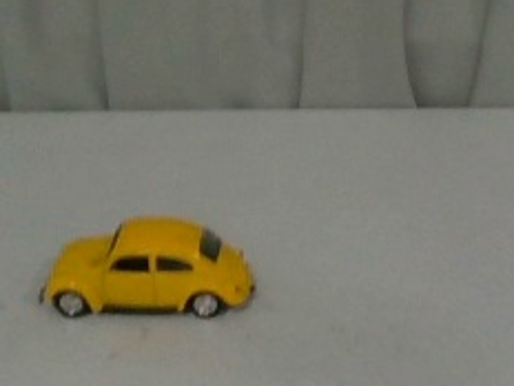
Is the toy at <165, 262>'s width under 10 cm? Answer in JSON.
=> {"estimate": true}
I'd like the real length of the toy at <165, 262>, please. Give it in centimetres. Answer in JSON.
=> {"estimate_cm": 10.8}
